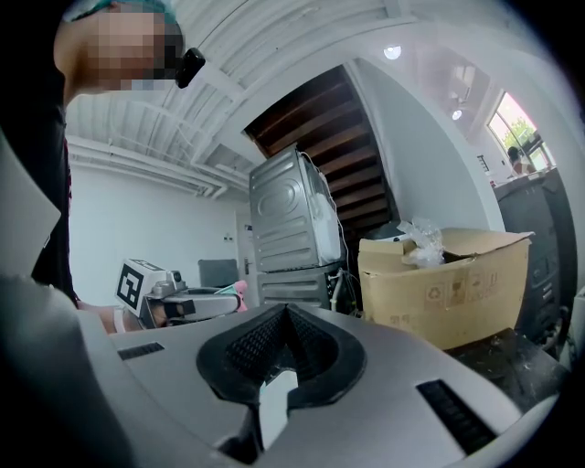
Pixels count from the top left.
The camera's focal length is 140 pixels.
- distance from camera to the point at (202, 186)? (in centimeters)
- Depth: 188.7 cm.
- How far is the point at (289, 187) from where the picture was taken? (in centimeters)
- Somewhere near 85.6 cm.
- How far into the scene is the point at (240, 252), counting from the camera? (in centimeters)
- It's about 249.3 cm away.
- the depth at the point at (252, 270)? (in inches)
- 102.9 in or so.
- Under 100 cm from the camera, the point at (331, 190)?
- no
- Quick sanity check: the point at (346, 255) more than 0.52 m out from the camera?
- yes
